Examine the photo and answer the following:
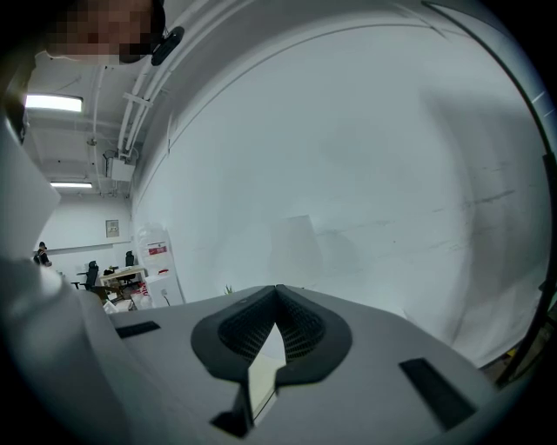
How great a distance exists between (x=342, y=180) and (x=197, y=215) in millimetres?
884

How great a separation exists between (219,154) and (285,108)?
45.2 centimetres

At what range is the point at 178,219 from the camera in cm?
99.8

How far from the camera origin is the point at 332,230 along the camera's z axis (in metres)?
0.42

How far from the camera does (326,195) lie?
0.43 m

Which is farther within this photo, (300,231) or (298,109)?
(298,109)

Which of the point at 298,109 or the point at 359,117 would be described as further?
the point at 298,109

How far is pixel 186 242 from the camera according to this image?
3.024 feet

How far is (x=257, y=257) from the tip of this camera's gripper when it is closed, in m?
0.48

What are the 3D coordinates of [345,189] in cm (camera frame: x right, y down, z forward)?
(22.4, -10.3, 39.7)

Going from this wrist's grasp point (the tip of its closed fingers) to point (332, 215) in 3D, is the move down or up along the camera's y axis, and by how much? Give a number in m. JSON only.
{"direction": "up", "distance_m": 0.068}

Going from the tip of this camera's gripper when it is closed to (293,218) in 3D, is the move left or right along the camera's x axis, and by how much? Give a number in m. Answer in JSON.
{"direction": "right", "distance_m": 0.049}

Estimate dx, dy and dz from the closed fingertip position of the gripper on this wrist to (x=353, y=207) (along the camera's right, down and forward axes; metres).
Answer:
(0.254, -0.095, 0.278)

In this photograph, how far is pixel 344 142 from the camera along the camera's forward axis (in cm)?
38.8

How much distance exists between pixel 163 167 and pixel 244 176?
1598 mm

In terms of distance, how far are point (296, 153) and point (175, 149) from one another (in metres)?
1.46

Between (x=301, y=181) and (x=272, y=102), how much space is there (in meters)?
0.47

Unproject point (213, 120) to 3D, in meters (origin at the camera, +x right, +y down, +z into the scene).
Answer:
(-0.460, -0.733, 0.768)

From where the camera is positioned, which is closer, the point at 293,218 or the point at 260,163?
the point at 293,218

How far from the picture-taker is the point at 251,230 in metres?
0.58

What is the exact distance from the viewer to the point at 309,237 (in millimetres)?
321

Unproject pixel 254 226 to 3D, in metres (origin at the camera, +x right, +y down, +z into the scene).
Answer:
(-0.098, 0.027, 0.574)

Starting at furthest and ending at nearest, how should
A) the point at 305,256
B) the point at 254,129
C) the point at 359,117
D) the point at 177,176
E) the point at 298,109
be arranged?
the point at 177,176 > the point at 254,129 > the point at 298,109 > the point at 359,117 > the point at 305,256

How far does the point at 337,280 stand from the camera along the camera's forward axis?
1.332ft

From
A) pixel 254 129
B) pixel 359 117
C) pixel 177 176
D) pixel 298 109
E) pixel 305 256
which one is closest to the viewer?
pixel 305 256

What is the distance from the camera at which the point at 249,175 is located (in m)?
0.59

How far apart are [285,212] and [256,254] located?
0.756 feet
